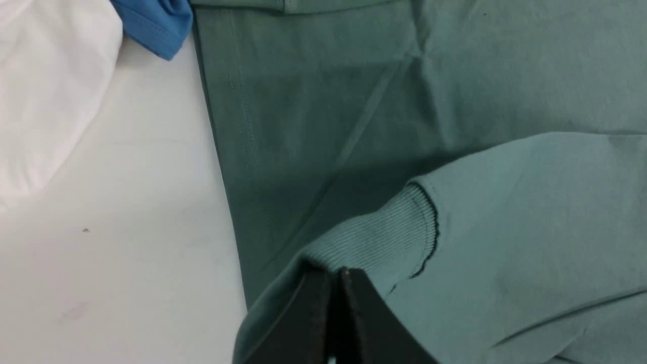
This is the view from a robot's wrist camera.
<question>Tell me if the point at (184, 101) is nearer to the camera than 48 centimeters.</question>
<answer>Yep</answer>
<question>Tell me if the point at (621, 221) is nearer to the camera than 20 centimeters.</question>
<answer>Nope</answer>
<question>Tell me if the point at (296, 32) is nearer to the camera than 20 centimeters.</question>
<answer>Nope</answer>
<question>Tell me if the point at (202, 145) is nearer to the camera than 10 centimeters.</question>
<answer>Nope</answer>
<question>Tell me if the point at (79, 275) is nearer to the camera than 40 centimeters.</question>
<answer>Yep</answer>
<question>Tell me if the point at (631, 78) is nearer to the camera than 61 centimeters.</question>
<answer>Yep</answer>
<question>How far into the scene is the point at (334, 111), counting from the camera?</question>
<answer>About 30.0 centimeters</answer>
